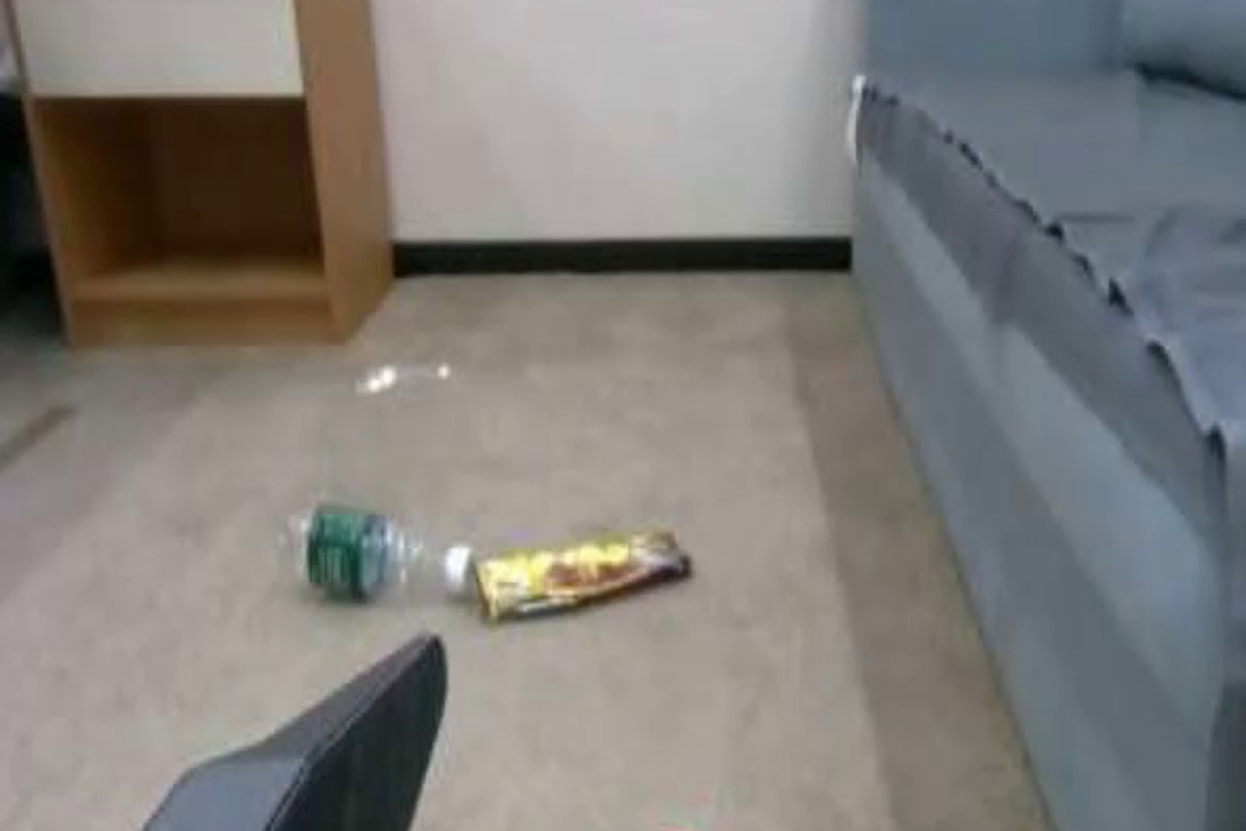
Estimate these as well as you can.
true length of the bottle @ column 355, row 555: 17.9 cm
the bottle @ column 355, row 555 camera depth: 96.2 cm
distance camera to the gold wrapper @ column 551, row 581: 98.5 cm
